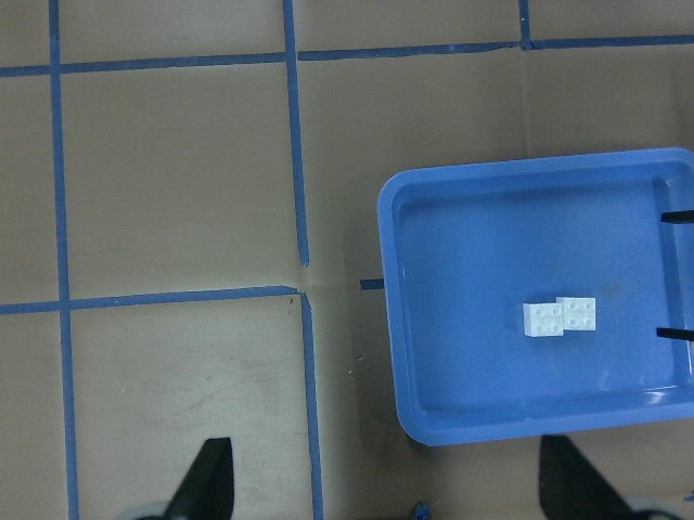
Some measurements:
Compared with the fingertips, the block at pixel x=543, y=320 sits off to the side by 17.5cm to the right.
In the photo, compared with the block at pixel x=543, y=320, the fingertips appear lower.
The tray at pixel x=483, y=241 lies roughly 38.3cm from the fingertips.
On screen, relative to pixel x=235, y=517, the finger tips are higher.
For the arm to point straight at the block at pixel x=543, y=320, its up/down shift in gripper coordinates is 3.7cm down.
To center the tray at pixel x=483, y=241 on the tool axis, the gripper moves 12.1cm to the right and 3.9cm up.
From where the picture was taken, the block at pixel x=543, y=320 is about 49.3cm away.
